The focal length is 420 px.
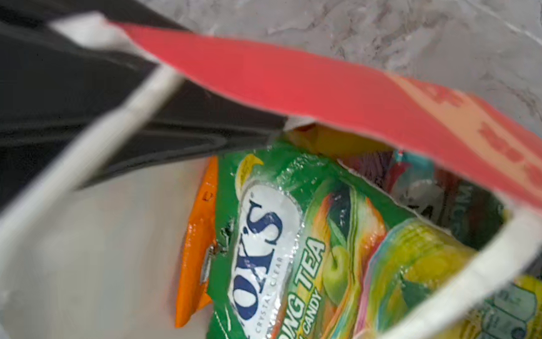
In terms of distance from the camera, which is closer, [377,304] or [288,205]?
[377,304]

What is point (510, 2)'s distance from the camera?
1.288 feet

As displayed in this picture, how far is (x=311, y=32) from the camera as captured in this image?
446mm

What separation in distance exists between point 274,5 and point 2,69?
1.441 feet

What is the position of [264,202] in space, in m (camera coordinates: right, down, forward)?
(-0.001, 0.014, 0.192)

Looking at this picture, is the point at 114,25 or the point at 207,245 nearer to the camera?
the point at 114,25

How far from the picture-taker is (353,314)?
0.160m

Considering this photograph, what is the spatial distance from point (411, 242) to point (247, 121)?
8.8 centimetres

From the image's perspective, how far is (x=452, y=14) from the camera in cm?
40.6

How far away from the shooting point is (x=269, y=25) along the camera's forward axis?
0.464 meters

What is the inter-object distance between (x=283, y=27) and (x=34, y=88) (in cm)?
41.3

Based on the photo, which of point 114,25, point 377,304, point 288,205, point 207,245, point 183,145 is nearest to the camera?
point 114,25

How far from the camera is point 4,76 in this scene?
68mm

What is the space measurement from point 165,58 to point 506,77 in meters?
0.379

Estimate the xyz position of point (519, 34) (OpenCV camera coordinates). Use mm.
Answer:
(241, -122, 375)

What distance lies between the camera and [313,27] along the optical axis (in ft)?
1.466

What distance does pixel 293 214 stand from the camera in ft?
0.597

